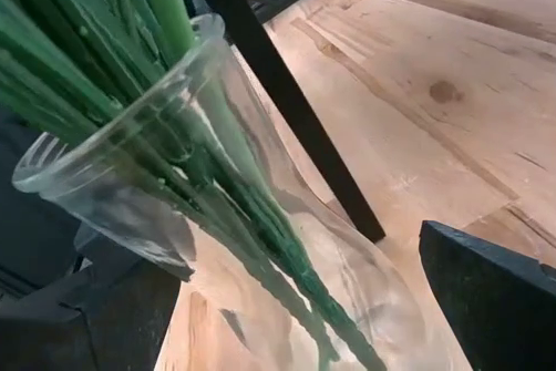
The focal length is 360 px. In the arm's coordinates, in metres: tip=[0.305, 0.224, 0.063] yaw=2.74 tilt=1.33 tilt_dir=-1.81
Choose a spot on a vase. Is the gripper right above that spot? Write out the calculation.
Vase: pixel (183, 182)
Spot straight below the gripper: (309, 233)
Offset right in the picture ≈ -0.007 m
Offset up in the picture ≈ -0.017 m, ignoring height (the point only appears above the landing spot because of the viewpoint)
Picture right, in the arm's axes = (cos(yaw), sin(yaw)) = (cos(2.74), sin(2.74)) = (-0.920, 0.391)
Picture up, in the arm's axes = (-sin(yaw), cos(yaw)) = (-0.391, -0.920)
Move = offset right · picture right + offset up · picture up = -0.007 · (-0.920, 0.391) + (-0.017) · (-0.391, -0.920) = (0.013, 0.013) m
New position = tip + move = (0.305, 0.224) + (0.013, 0.013) = (0.318, 0.237) m
Length of the move = √(0.013² + 0.013²) = 0.018 m
Lined up (within 0.02 m)? 0.018 < 0.02, so yes
